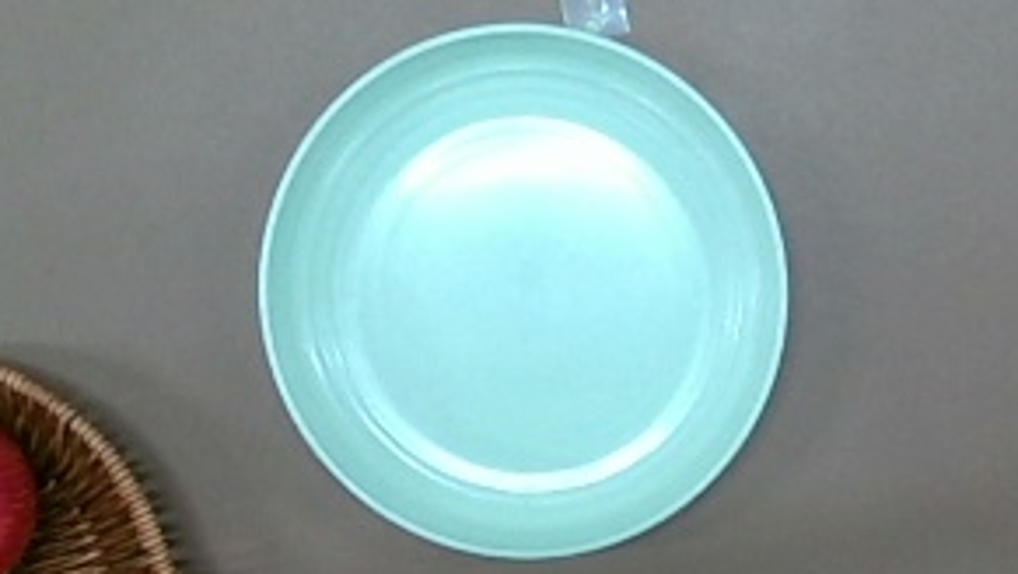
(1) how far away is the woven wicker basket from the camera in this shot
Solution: 54.0 cm
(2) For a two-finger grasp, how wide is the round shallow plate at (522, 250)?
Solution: 19.6 cm
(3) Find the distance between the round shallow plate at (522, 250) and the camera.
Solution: 51.9 cm
